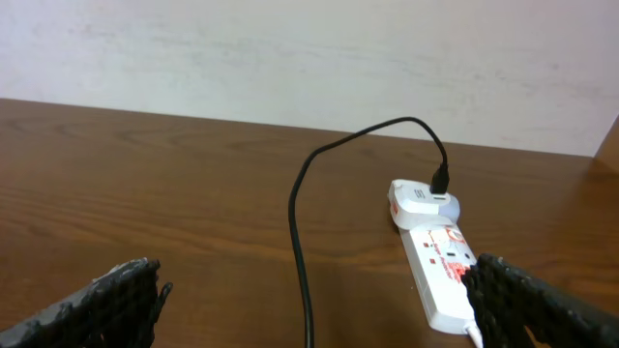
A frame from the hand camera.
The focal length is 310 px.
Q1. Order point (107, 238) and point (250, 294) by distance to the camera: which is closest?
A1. Point (250, 294) is in front.

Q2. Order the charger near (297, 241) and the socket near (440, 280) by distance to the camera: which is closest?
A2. The socket is in front.

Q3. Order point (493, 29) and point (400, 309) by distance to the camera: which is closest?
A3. Point (400, 309) is in front.

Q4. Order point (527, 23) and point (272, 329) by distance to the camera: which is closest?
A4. Point (272, 329) is in front.

